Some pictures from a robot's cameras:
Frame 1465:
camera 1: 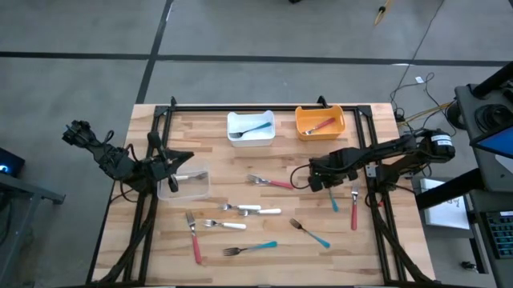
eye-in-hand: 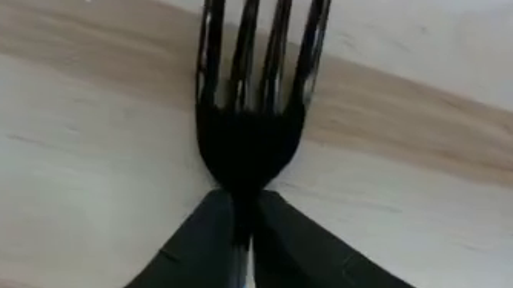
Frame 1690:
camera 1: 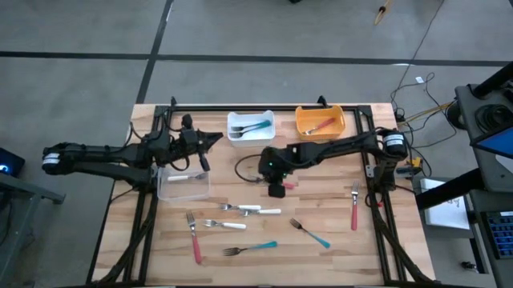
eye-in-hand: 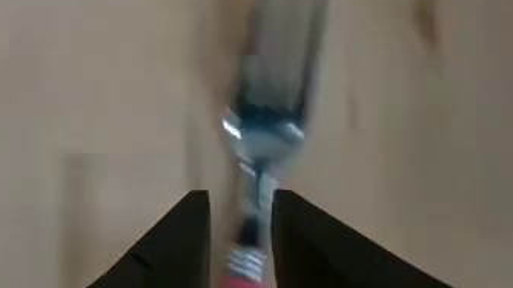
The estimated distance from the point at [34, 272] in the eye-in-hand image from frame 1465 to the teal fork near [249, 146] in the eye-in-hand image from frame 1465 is 5.9 centimetres.
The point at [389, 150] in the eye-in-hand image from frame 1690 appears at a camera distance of 17.3 centimetres.
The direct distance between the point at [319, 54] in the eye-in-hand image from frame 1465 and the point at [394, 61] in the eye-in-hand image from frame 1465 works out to 1.4 centimetres.
